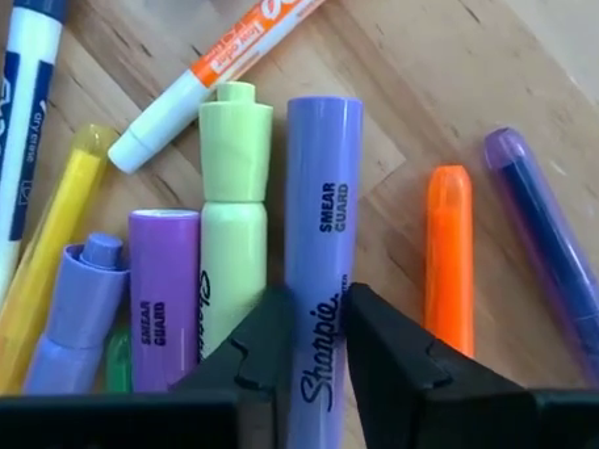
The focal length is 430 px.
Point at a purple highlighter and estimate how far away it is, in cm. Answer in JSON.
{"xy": [322, 202], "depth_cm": 8.2}
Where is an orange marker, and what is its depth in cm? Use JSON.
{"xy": [447, 255], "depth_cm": 9.0}
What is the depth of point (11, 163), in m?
0.09
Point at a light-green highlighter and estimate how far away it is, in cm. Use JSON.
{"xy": [234, 215], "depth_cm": 8.0}
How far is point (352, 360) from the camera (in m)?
0.09
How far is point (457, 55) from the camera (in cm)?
9.1
